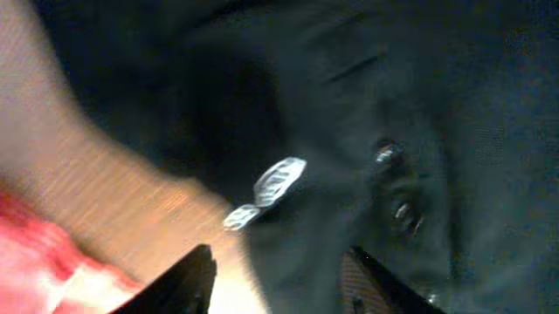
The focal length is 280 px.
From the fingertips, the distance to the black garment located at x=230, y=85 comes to 86 millimeters.
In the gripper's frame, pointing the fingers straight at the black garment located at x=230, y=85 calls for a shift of 24 millimeters to the left and 44 millimeters up.
